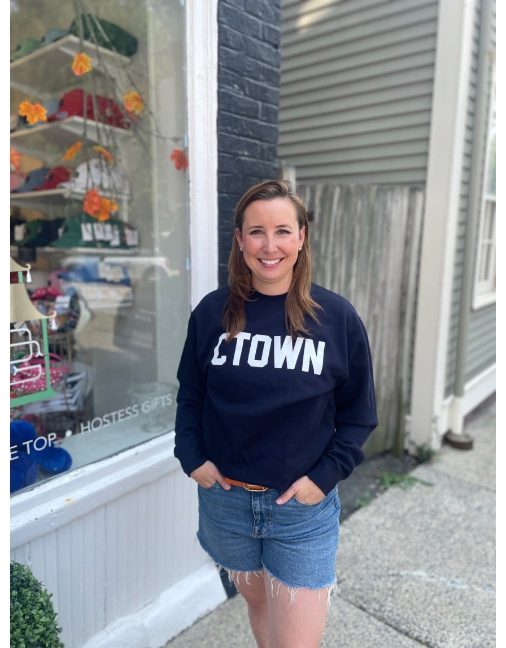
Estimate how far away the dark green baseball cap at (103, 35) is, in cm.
275.4
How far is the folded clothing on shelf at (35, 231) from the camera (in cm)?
317.6
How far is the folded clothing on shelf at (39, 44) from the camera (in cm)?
300.6
